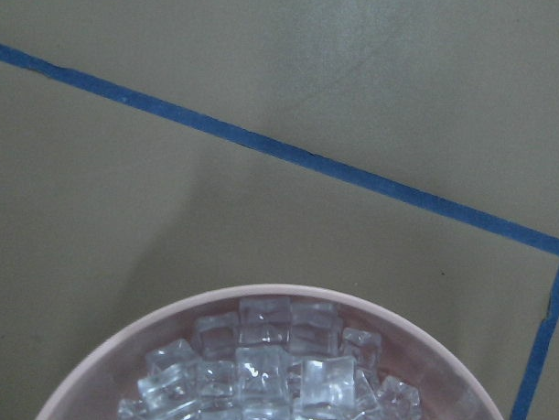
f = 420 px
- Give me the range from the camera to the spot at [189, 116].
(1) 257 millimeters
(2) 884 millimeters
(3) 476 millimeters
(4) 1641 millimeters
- (1) 257 millimeters
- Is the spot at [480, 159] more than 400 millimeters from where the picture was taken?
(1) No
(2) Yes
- (1) No
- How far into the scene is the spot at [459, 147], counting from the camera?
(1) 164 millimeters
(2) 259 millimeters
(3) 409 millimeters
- (2) 259 millimeters
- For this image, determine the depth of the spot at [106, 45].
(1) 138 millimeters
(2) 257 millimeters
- (2) 257 millimeters
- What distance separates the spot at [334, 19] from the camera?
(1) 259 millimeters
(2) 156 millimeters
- (1) 259 millimeters
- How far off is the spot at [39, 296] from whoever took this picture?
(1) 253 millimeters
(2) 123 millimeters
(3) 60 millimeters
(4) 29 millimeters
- (1) 253 millimeters
